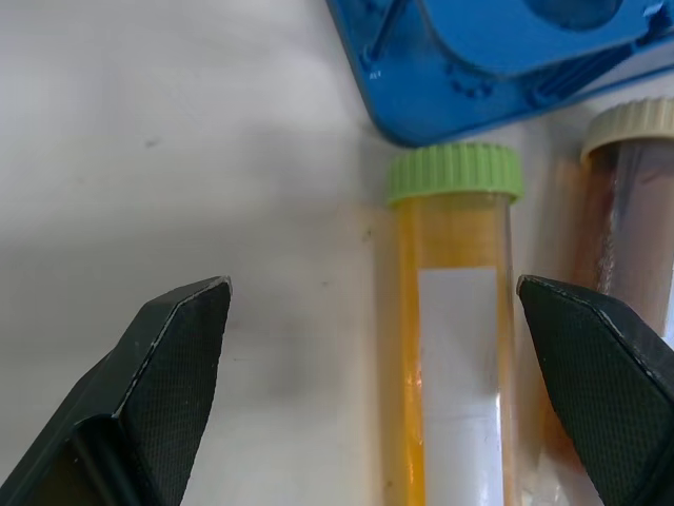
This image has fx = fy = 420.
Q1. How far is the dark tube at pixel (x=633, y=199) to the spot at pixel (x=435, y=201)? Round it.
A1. 6 centimetres.

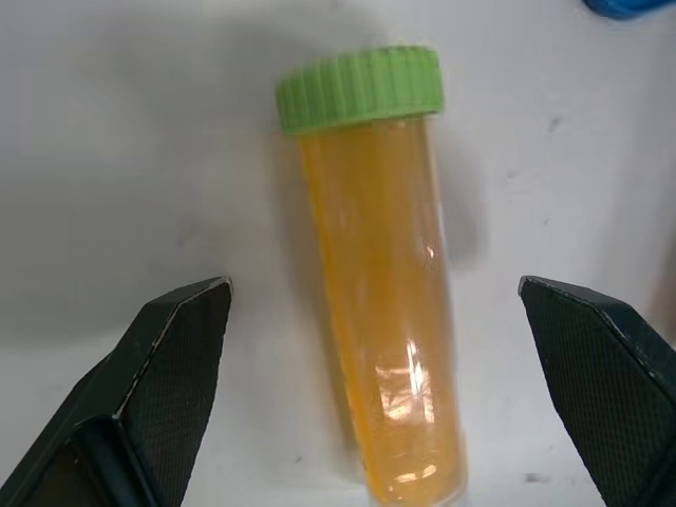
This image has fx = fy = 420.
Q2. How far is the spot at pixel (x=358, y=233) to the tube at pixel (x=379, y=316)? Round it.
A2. 2 centimetres.

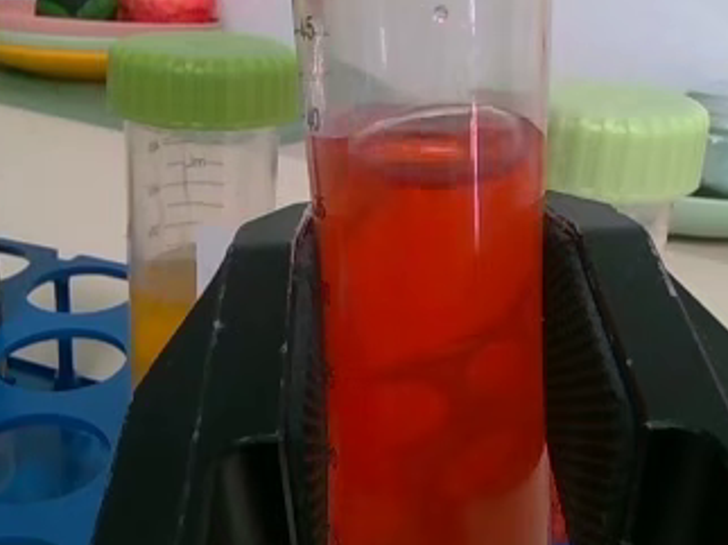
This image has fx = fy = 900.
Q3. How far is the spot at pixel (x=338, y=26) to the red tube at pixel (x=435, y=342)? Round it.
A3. 3 centimetres.

